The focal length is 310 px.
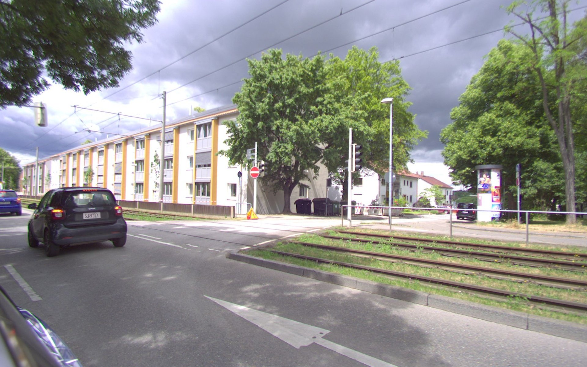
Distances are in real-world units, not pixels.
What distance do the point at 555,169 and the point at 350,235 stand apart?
18.1 meters

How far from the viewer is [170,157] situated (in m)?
31.6

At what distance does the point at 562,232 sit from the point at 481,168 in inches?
316

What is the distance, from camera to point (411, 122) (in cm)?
3238

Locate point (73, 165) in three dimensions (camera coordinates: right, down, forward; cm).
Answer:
(-3891, -291, 5512)

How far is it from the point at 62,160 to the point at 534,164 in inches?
2859

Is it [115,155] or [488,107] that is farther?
[115,155]

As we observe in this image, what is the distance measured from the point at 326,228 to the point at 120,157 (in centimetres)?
3758

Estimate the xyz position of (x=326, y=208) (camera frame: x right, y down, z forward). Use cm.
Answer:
(298, 200, 2449)

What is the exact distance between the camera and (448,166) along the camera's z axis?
24859mm

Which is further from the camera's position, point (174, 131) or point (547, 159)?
point (174, 131)

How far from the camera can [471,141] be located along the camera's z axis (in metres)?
22.8

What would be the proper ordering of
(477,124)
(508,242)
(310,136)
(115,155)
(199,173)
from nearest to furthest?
(508,242)
(310,136)
(477,124)
(199,173)
(115,155)

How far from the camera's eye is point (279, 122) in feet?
65.5

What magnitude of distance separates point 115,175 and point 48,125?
27452 millimetres

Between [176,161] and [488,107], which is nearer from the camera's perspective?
[488,107]

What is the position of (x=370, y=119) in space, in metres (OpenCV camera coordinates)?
(8.23, -6.23, 30.94)

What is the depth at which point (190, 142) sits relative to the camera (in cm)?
3077

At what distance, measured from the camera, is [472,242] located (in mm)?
9115

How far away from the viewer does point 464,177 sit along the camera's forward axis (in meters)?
23.2

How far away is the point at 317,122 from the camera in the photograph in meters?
19.9

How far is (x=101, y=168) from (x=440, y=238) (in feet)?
158

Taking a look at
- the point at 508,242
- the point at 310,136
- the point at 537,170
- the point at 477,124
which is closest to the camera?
the point at 508,242
